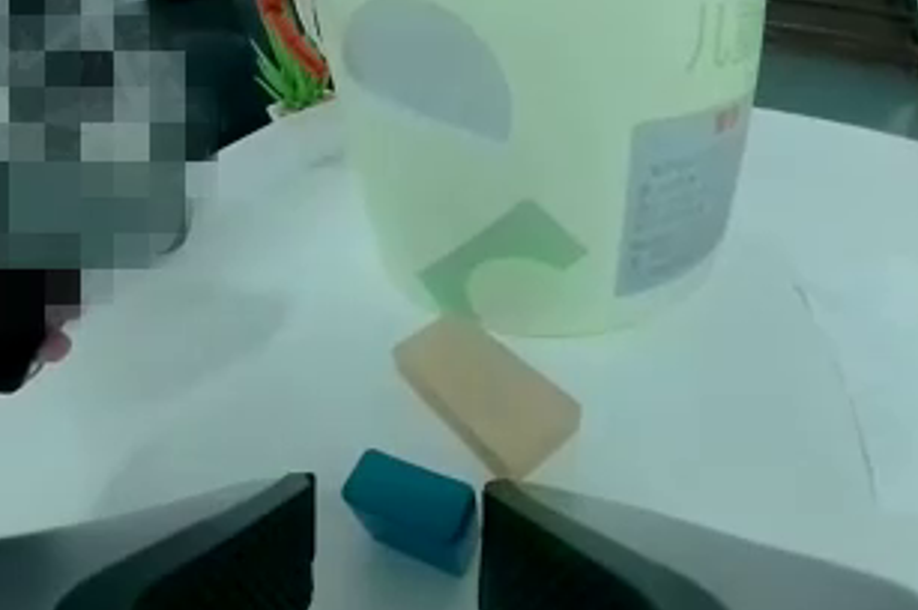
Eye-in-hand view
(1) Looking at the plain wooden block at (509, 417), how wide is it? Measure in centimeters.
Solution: 3cm
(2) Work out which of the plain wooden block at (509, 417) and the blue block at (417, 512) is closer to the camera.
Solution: the blue block
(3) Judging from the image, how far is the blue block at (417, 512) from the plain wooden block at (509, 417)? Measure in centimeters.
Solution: 4cm
